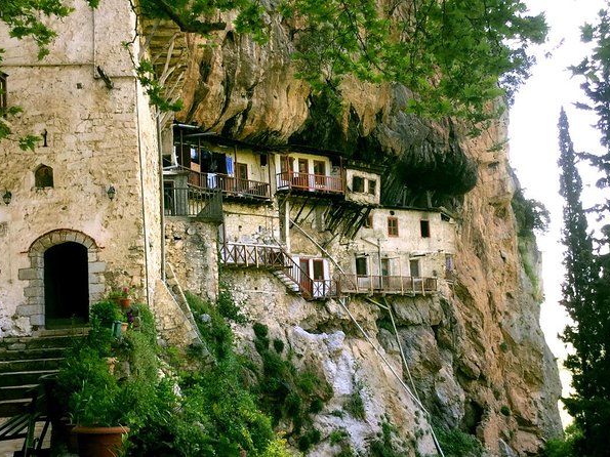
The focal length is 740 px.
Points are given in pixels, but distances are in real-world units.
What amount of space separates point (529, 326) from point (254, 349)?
911 inches

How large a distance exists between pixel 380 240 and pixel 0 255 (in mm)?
24144

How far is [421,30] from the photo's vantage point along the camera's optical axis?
752cm

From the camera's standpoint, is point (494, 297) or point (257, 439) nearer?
point (257, 439)

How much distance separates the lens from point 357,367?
91.4 feet

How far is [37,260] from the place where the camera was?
48.1 ft

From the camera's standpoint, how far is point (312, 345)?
2672 cm

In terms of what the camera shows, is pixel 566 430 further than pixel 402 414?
Yes

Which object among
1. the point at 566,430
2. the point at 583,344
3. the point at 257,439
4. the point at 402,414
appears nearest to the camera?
the point at 257,439

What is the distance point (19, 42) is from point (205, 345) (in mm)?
7714

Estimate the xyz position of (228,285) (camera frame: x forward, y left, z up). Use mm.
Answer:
(25904, 2686, -1988)

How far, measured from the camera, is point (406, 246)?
37755 millimetres

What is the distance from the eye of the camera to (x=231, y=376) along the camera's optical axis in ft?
59.2

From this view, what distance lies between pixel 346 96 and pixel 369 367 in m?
11.2

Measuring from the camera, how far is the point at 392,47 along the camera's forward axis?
8.59 meters

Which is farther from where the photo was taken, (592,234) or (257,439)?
(592,234)

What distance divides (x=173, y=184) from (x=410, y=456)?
13.6 metres

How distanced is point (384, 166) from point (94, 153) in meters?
22.4

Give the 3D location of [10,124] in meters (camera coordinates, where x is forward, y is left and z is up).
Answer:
(14.90, 5.92, 2.09)

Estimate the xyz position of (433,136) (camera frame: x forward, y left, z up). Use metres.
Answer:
(36.92, -6.37, 4.56)

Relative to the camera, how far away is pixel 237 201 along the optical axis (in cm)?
2958

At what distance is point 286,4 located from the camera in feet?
27.5

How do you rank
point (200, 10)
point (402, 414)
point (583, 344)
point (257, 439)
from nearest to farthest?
point (200, 10)
point (257, 439)
point (583, 344)
point (402, 414)
